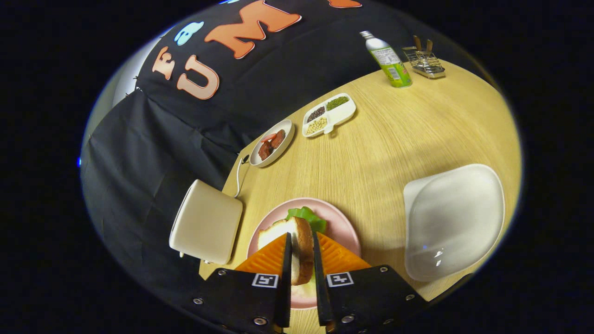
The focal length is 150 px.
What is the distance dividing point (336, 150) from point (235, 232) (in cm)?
32.7

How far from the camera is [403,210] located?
14.5 cm

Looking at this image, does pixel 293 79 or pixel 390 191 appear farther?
pixel 293 79

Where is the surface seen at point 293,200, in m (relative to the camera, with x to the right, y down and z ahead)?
(-0.014, 0.050, 0.238)

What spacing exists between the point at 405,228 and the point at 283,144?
1.195 feet

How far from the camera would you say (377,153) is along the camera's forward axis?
218mm

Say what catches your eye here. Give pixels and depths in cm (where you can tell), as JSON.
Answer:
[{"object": "pink plate", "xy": [345, 230], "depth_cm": 16.3}, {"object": "bread slice", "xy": [303, 246], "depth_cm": 12.1}, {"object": "lettuce", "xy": [308, 216]}]

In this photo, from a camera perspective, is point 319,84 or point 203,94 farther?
point 203,94

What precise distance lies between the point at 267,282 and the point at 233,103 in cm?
89.1

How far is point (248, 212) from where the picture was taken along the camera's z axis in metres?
0.37

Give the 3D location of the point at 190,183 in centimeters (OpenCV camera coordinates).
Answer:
(-74.0, 7.9, 81.1)

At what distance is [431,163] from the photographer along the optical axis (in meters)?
0.14

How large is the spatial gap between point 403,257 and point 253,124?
0.94m

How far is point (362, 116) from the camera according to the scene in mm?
295

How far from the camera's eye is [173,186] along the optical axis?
707 millimetres

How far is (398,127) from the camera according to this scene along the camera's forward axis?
21.2cm

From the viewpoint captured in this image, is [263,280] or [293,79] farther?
[293,79]

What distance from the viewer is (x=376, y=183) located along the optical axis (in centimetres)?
19.4
